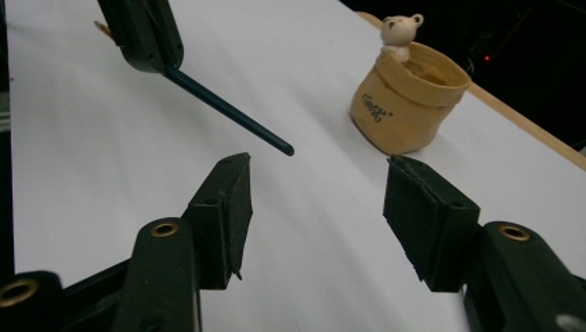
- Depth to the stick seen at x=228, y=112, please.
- 160 millimetres
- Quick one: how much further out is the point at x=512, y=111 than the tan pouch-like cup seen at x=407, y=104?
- 208 millimetres
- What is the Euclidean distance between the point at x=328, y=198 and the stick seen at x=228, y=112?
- 103 millimetres
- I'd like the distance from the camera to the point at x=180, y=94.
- 270 millimetres
